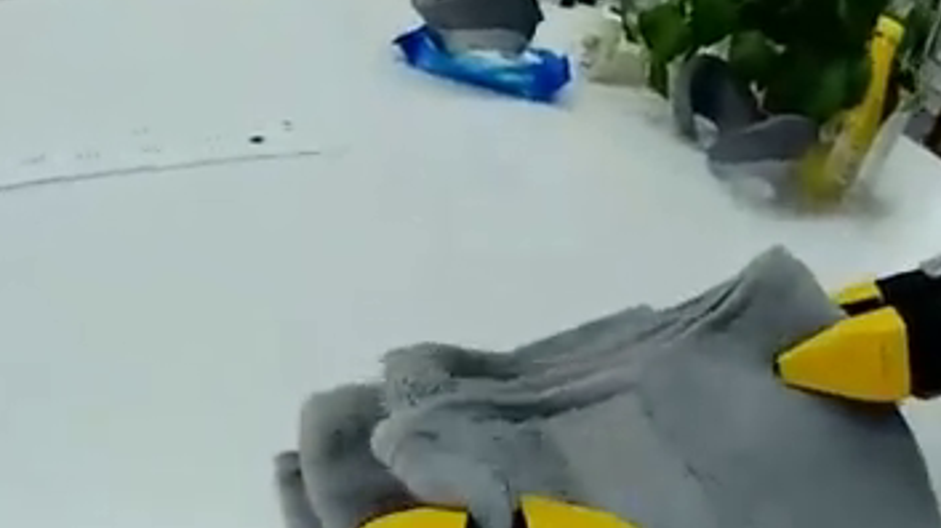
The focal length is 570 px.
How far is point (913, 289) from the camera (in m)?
0.170
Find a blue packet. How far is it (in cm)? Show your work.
Location: (531, 73)
Opposite edges: (397, 48), (570, 81)
Size in pixels = sqrt((570 - 397)^2 + (81 - 48)^2) = 176 px
Real size: about 17.7 cm
Depth = focal length * real size / size in pixels = 570 * 17.7 / 176 = 57.3 cm
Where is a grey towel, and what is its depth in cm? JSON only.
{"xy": [787, 502], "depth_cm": 13.1}
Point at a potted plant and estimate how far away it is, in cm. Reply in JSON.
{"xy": [822, 33], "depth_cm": 48.1}
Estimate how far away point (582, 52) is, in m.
0.658
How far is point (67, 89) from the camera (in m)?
0.339
